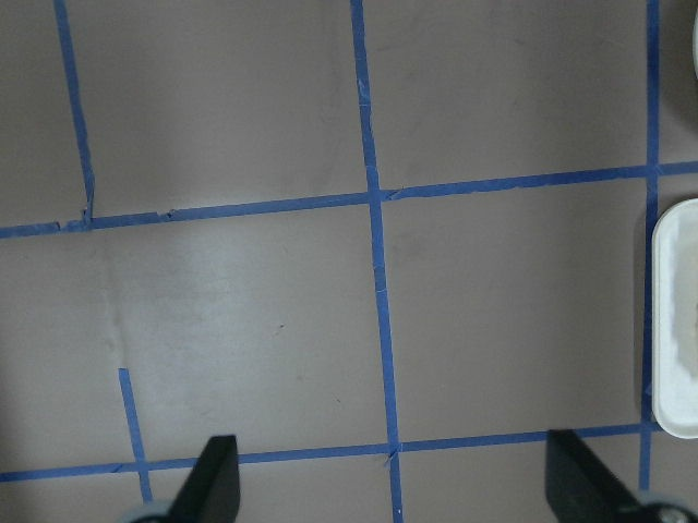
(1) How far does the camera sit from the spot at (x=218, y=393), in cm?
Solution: 47.7 cm
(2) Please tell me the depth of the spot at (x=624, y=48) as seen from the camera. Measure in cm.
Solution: 41.3 cm
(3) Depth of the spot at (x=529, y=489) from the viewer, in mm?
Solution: 489 mm
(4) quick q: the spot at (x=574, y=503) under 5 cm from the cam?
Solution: No
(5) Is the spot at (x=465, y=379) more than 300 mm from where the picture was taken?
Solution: Yes
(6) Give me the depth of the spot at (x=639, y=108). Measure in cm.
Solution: 42.1 cm
